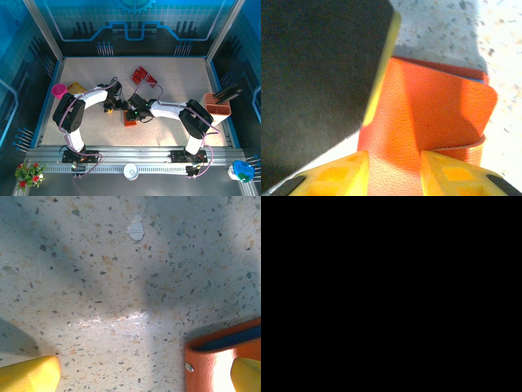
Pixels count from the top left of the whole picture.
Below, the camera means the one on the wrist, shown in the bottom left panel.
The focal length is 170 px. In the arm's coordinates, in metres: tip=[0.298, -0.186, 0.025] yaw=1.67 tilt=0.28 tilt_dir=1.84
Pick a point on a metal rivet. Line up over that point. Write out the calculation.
Metal rivet: pixel (189, 367)
Going straight down, the gripper lands at: (137, 348)
Offset right in the image ≈ 0.033 m
Offset up in the image ≈ -0.016 m
Image right, in the arm's axes = (cos(yaw), sin(yaw)) = (cos(1.67), sin(1.67)) = (-0.099, 0.995)
Image up, in the arm's axes = (-sin(yaw), cos(yaw)) = (-0.995, -0.099)
Move = offset right * image right + offset up * image up = 0.033 * (-0.099, 0.995) + (-0.016) * (-0.995, -0.099) = (0.013, 0.034) m
Goal = tip + move = (0.298, -0.186) + (0.013, 0.034) = (0.311, -0.152) m
Length of the move = sqrt(0.013^2 + 0.034^2) = 0.036 m
Lined up before moving (within 0.02 m)? 0.036 >= 0.02, so no
